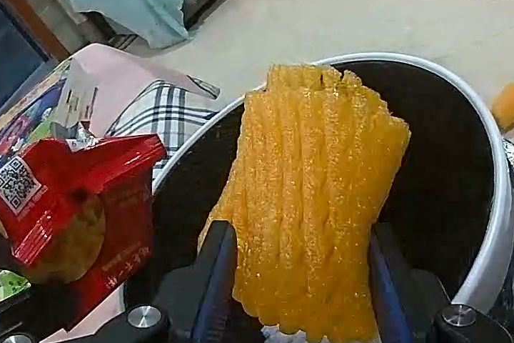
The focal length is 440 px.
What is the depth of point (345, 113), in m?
0.113
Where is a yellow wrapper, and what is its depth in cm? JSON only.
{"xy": [320, 149], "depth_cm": 11.1}
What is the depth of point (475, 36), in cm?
97.8
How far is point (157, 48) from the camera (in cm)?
198.0
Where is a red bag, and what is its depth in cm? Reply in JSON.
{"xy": [35, 195], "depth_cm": 14.1}
